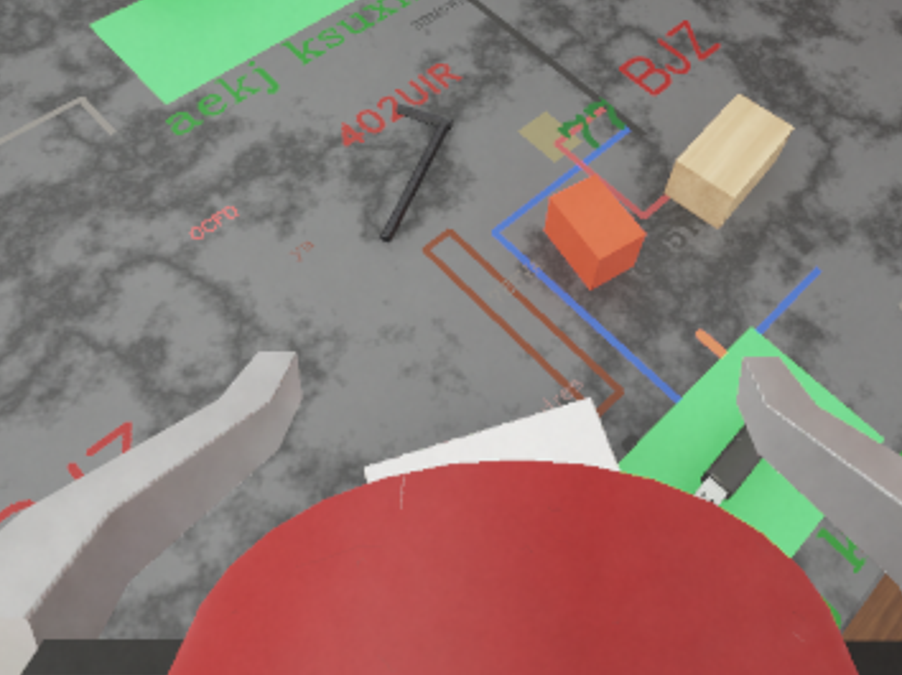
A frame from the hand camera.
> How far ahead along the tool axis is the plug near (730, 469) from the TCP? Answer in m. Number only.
0.075
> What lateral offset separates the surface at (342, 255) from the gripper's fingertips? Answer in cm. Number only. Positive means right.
-7.1
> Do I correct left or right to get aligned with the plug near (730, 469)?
right
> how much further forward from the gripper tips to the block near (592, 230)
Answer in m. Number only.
0.137
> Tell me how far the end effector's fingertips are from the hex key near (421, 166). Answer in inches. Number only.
7.3
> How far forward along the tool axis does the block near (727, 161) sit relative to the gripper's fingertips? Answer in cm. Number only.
17.0
